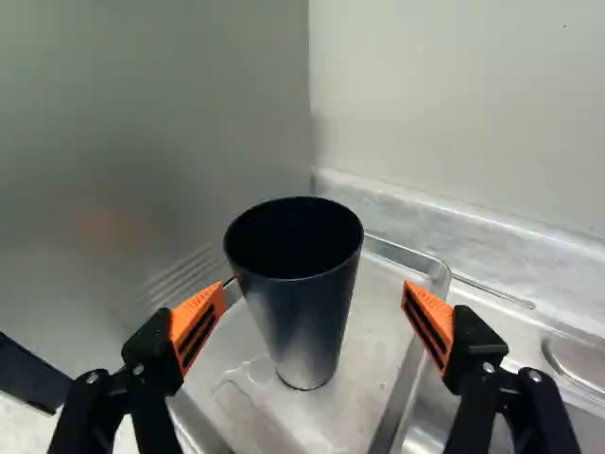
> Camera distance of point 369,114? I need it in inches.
12.8in
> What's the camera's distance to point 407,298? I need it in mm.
169mm
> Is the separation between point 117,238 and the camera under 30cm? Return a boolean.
True
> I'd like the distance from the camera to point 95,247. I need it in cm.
15.8cm
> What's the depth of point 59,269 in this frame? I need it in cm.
14.4cm
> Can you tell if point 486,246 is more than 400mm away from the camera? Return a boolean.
False
